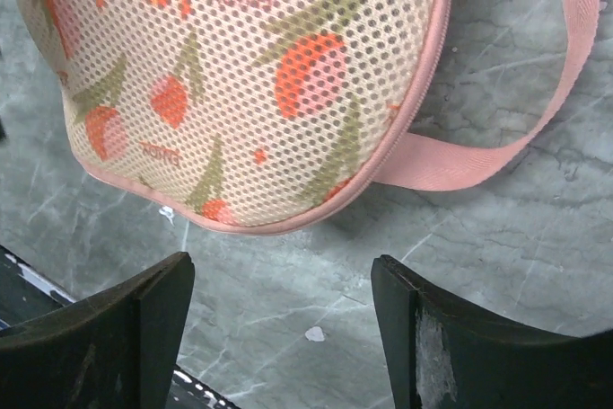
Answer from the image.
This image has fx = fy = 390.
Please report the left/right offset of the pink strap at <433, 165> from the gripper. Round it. Right 6 centimetres.
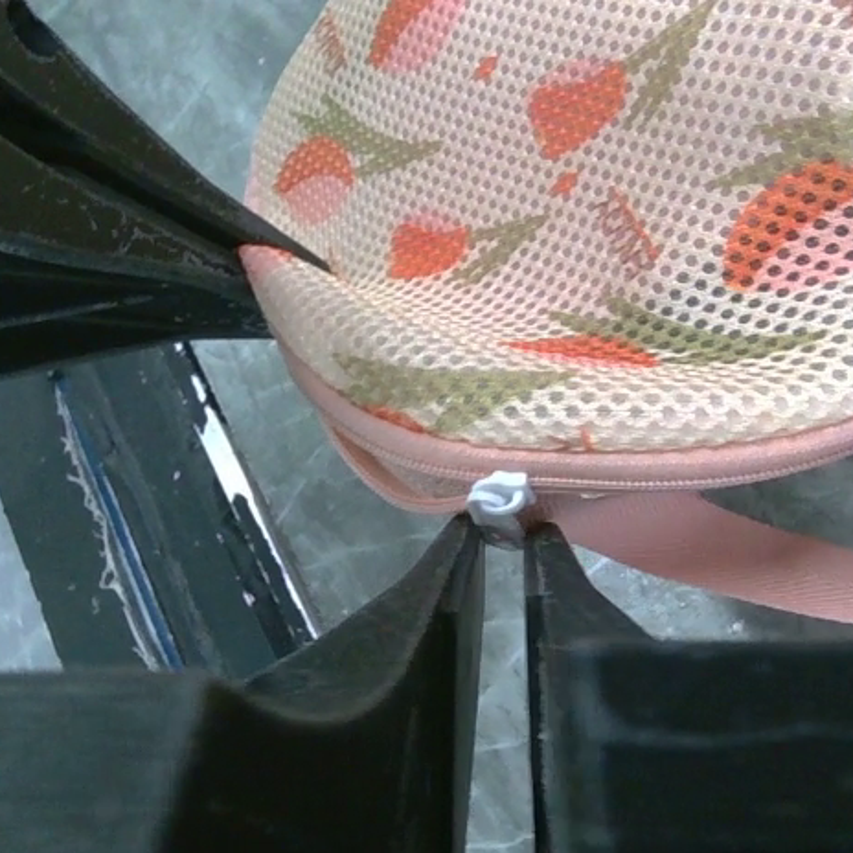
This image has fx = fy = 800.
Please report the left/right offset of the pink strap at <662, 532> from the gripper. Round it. Right 3 centimetres.
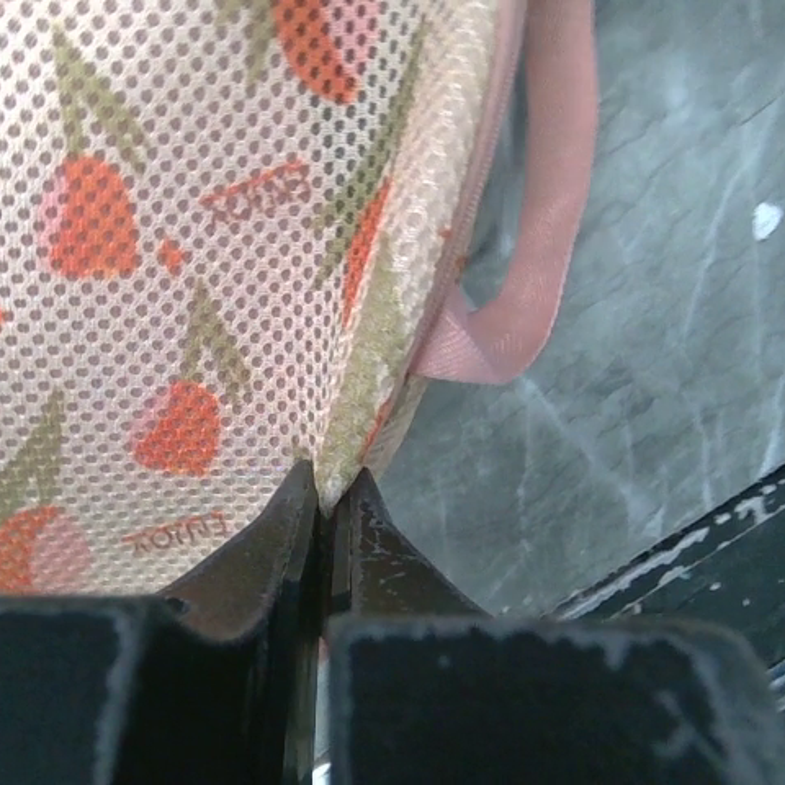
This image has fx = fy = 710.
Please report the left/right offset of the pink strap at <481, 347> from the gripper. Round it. Right 3 centimetres.
